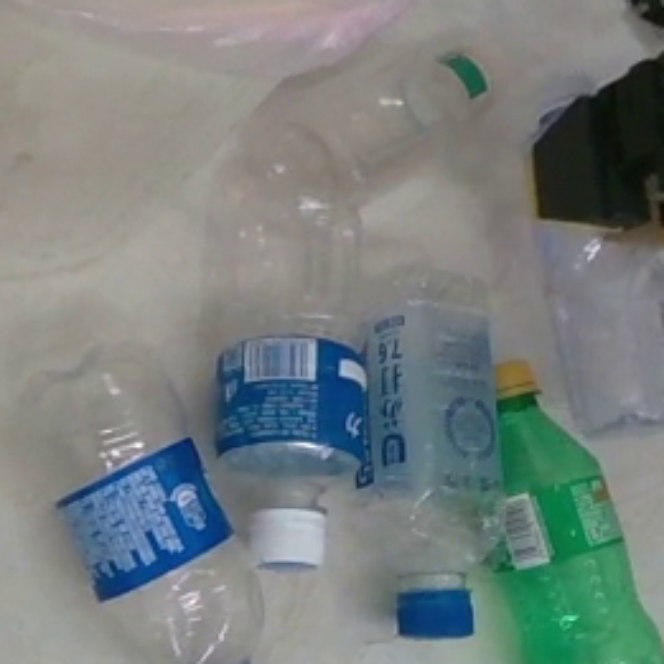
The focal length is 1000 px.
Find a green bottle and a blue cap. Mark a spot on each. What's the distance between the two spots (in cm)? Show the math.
Green bottle: at (594, 647), depth ≈ 42.8 cm
Blue cap: at (428, 614), depth ≈ 41.6 cm
Offset across the image ≈ 7.5 cm
Depth offset = 42.8 - 41.6 = 1.2 cm
Distance = sqrt(offset across the image^2 + depth offset^2) = sqrt(7.5^2 + 1.2^2) = 7.6 cm
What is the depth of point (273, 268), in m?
0.487
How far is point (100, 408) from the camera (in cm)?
37.9
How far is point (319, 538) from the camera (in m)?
0.401
